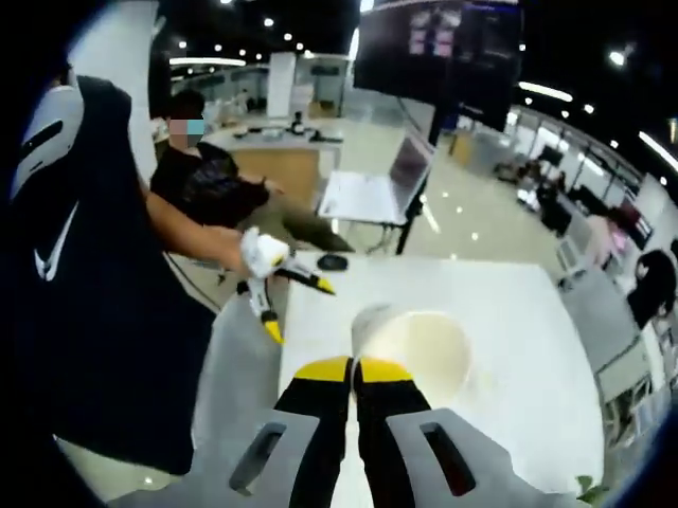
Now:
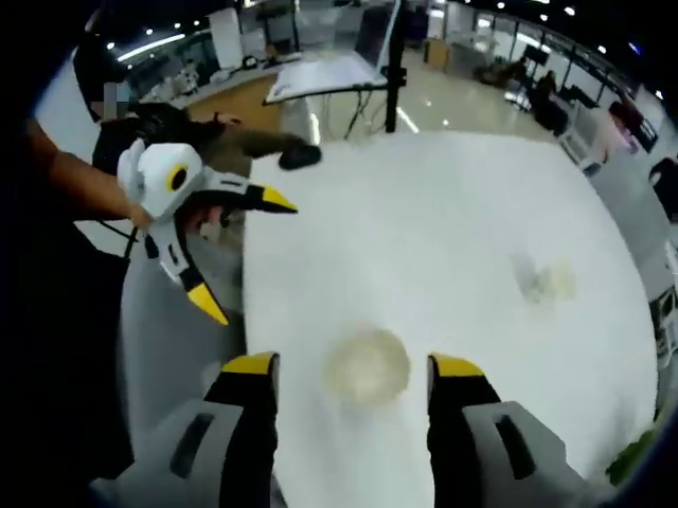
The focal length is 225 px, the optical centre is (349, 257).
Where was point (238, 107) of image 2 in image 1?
[281, 172]
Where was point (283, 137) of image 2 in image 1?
[316, 222]
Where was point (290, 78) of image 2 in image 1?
[336, 194]
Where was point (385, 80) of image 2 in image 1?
[405, 221]
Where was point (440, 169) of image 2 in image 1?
[428, 294]
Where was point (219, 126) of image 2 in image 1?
[265, 192]
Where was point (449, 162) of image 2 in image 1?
[437, 288]
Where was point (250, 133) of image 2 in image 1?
[290, 210]
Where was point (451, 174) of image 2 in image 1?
[435, 299]
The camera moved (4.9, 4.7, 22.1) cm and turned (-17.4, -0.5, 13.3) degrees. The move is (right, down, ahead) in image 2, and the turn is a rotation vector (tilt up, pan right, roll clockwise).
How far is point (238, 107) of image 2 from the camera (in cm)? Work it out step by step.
Same point in image 1: (281, 172)
Lens distortion: too large to triangulate
Depth ~ 131.3 cm
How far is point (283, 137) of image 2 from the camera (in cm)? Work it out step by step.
Same point in image 1: (316, 222)
Lens distortion: too large to triangulate
Depth ~ 90.2 cm
